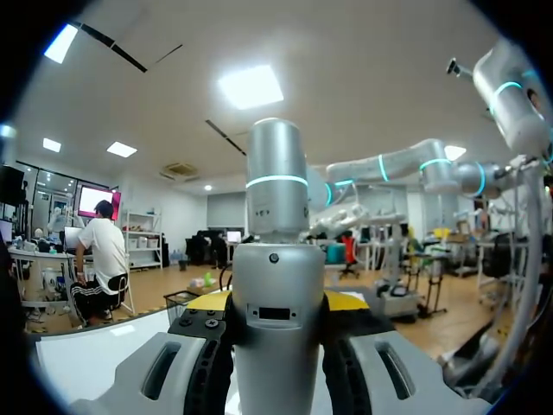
Q1. Which is nearer in depth, point (188, 283) or point (418, 206)?
A1. Point (188, 283).

Q2. Point (352, 72) or point (140, 249), which one's closer?
A2. Point (352, 72).

Q3. Between point (188, 283) and point (352, 72), how far is it?
A3. 13.9 ft.

Q4. What's the distance to point (265, 90) from the camera position?
A4. 5.7 ft.

Q5. Please give distance of point (172, 258) from point (407, 313).
A5. 18.6 ft.

Q6. Give me the direct distance from point (265, 90) to point (140, 249).
A6. 14.2 ft.

Q7. Range to point (172, 258)?
A7. 15.4 ft.

Q8. Tell me how far into the scene point (407, 313) sits, measured from the camera.
A8. 4.8 ft.

